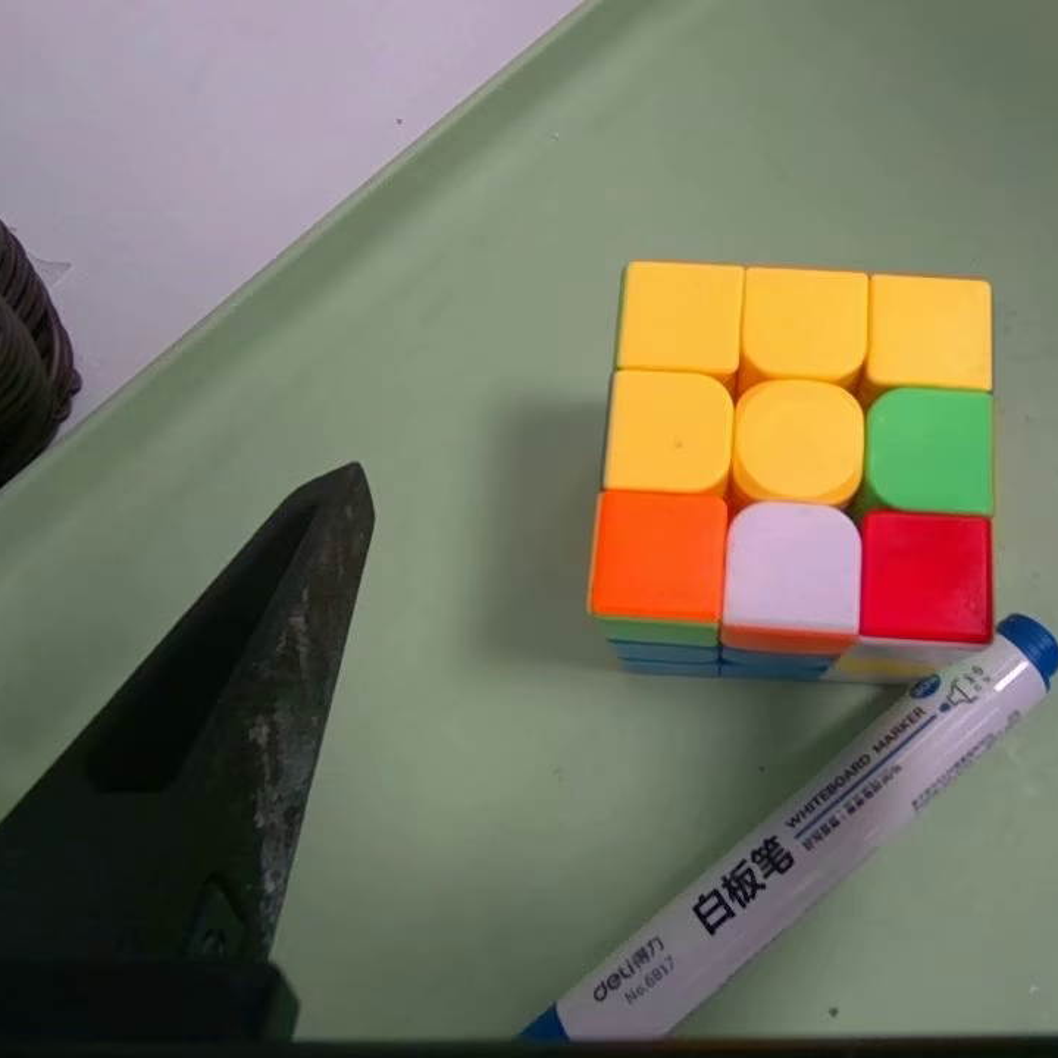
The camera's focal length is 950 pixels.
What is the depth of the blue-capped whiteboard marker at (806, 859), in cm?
15.2
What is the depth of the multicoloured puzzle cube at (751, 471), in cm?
13.3
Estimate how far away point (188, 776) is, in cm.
7.5
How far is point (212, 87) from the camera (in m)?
0.228
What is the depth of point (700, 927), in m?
0.155
